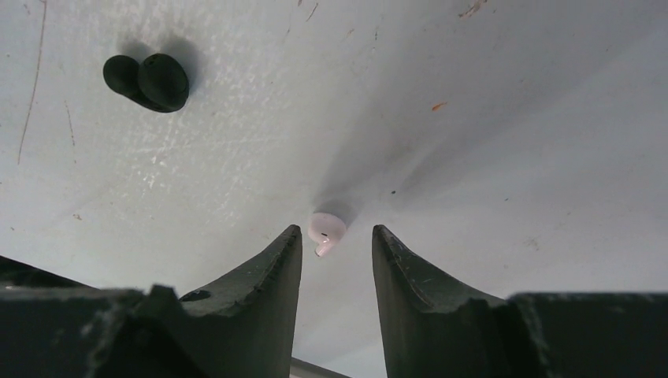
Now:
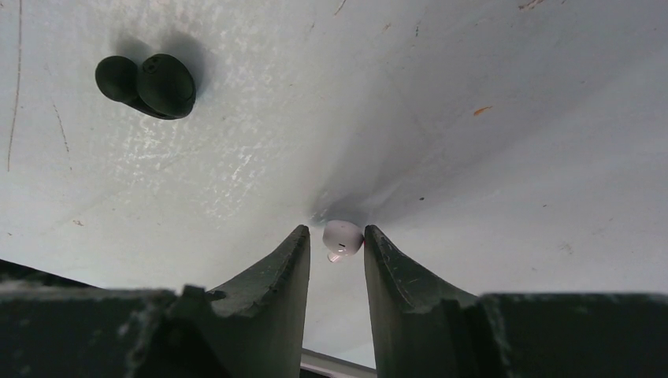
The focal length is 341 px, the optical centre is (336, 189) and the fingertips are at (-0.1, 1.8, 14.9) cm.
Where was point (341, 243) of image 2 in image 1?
[323, 233]
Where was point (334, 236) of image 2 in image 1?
[317, 227]
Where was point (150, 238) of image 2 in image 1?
[144, 232]
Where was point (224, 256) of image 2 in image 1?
[214, 252]
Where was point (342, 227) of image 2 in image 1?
[324, 218]
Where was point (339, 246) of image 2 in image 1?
[322, 236]
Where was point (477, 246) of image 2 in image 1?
[450, 241]
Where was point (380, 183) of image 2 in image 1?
[355, 176]
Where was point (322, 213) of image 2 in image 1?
[305, 206]
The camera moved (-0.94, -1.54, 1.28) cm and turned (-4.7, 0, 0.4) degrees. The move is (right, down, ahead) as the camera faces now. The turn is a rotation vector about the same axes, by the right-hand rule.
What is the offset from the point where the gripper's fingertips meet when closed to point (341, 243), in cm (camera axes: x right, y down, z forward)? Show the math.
In image 1: (323, 233)
Lens distortion: small
With the camera's turn undone = (323, 233) rotated by (4.7, 0, -0.4) degrees = (323, 205)
Disparity in y = 205 - 243 = -38 px
Pixels from centre = 205 - 189 = 16 px
Depth = (focal length * move down - pixels from centre * move ahead) / disparity = (341 * (-1.54) - 16 * 1.28) / (-38) = (-525.14 - 20.48) / (-38) = -545.62 / (-38) = 14.4 cm
Right of the camera = (x - centre x) * depth / focal length = (341 - 336) * 14.4 / 341 = 0.2 cm
Down from the camera = (y - centre y) * depth / focal length = (243 - 189) * 14.4 / 341 = 2.3 cm
From the fingertips = (right, down, depth) - fingertips = (0.2, 2.3, 14.4) - (-0.1, 1.8, 14.9) = (0.3, 0.5, -0.5) cm
Between the fingers? yes
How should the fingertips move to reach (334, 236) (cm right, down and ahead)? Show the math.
In image 1: (317, 227)
Lens distortion: small
With the camera's turn undone = (317, 227) rotated by (4.7, 0, -0.4) degrees = (317, 199)
Disparity in y = 199 - 236 = -37 px
Pixels from centre = 199 - 189 = 10 px
Depth = (focal length * move down - pixels from centre * move ahead) / disparity = (341 * (-1.54) - 10 * 1.28) / (-37) = (-525.14 - 12.8) / (-37) = -537.94 / (-37) = 14.5 cm
Right of the camera = (x - centre x) * depth / focal length = (334 - 336) * 14.5 / 341 = -0.1 cm
Down from the camera = (y - centre y) * depth / focal length = (236 - 189) * 14.5 / 341 = 2.0 cm
From the fingertips = (right, down, depth) - fingertips = (-0.1, 2.0, 14.5) - (-0.1, 1.8, 14.9) = (0.0, 0.2, -0.4) cm
Between the fingers? yes
